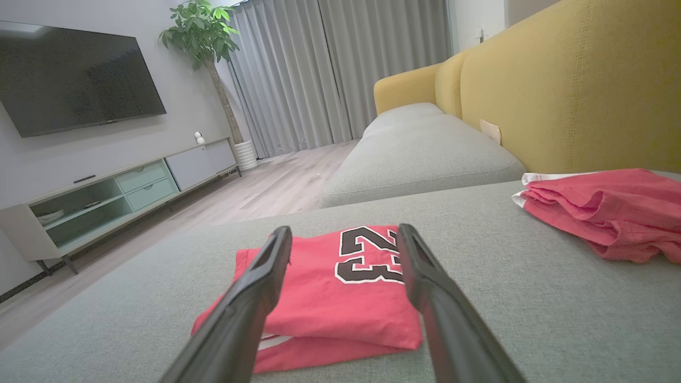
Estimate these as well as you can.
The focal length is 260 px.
> What's the depth of the spot at pixel x=619, y=282 in this frame?
[1] 4.6 cm
[2] 9.7 cm
[3] 20.8 cm
[3]
> Camera distance of the spot at pixel x=353, y=124?
[1] 231.2 cm
[2] 383.8 cm
[2]
> Range to the spot at pixel x=256, y=292?
[1] 30.2 cm
[2] 3.8 cm
[3] 7.6 cm
[4] 15.2 cm
[3]
> How much further away from here is the spot at pixel x=300, y=197 than the spot at pixel x=388, y=163?
[1] 59.6 cm
[2] 114.1 cm
[2]
> So how far away from us is the spot at pixel x=245, y=66 in this picture?
[1] 3236.8 cm
[2] 378.4 cm
[3] 1582.7 cm
[4] 773.9 cm
[2]
> Tell me the distance between the camera and the spot at pixel x=501, y=96.
[1] 80.9 cm
[2] 46.5 cm
[1]
> How far are the spot at pixel x=388, y=163 and the spot at pixel x=501, y=96 from each other?
[1] 136.0 cm
[2] 76.4 cm
[3] 43.0 cm
[3]
